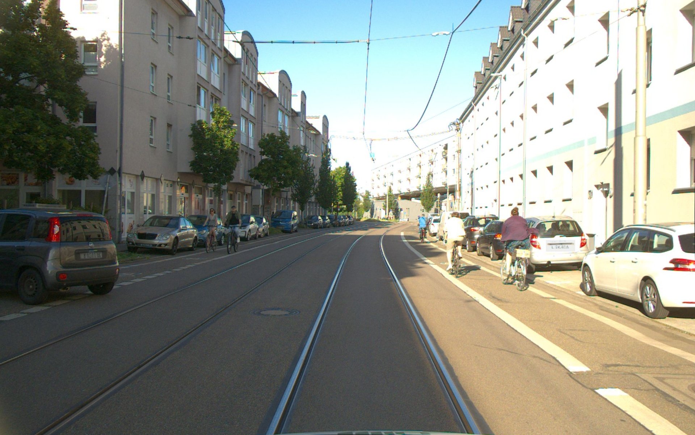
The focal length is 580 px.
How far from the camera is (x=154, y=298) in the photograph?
34.9 ft

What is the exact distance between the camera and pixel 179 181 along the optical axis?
35.0 metres

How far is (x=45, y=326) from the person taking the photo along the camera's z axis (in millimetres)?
7973

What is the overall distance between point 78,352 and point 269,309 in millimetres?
3509

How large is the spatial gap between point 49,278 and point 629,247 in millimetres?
9981

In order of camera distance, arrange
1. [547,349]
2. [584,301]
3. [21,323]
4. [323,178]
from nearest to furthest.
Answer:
[547,349], [21,323], [584,301], [323,178]

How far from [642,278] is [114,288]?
926 centimetres

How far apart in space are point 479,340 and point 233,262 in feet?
40.3

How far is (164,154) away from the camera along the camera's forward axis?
3267cm

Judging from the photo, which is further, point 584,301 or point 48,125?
point 48,125

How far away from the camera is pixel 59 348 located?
660 cm

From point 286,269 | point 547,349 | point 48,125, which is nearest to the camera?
point 547,349

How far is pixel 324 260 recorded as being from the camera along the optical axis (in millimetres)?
19556

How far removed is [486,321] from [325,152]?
2739 inches

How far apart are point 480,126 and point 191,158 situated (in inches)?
924

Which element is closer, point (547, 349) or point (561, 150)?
point (547, 349)

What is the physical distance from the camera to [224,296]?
35.5ft

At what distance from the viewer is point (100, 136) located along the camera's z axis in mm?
27036

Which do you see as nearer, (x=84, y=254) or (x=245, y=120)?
(x=84, y=254)

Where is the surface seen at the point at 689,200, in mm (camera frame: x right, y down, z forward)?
(8652, -337, 15038)

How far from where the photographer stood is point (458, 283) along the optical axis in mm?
13743

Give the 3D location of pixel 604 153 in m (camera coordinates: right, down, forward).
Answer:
(8.90, -2.02, 20.68)

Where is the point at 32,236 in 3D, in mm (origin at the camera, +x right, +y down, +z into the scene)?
(-5359, 365, 9768)
